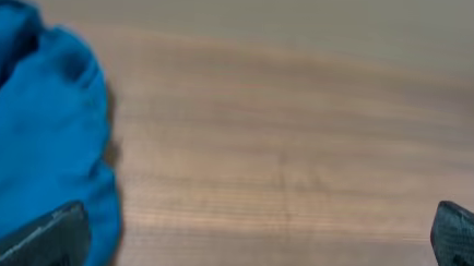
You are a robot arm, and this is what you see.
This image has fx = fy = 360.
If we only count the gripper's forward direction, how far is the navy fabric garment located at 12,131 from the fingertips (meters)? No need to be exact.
0.17

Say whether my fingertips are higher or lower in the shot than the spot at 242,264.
higher

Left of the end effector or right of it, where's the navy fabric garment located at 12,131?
left

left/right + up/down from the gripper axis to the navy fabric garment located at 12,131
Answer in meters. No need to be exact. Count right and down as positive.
-0.20, 0.08

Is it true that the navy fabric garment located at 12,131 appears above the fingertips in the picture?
yes

